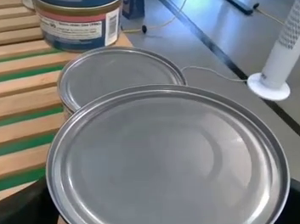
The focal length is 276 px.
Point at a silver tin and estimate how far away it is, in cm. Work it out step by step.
Location: (170, 172)
Edge pixels: (48, 187), (289, 187)
Apparent span = 289 - 48 = 241 px
Physical span ≈ 7.5 cm
Depth = focal length · physical span / apparent span = 276 · 7.5 / 241 = 8.6 cm
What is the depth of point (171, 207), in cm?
8.3
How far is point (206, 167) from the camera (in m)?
0.091
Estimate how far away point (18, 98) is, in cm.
21.5
